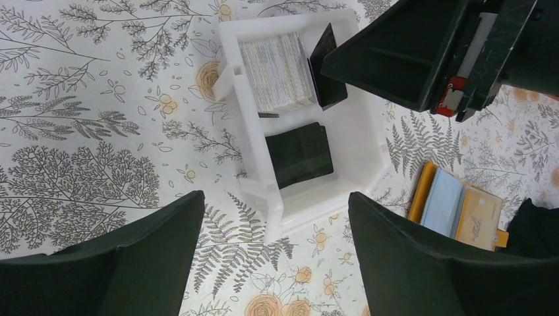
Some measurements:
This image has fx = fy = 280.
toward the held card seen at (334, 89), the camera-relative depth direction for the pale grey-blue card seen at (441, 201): closer
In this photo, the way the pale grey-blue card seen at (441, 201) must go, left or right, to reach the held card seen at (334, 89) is left.
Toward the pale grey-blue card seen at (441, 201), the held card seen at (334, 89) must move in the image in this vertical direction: down.
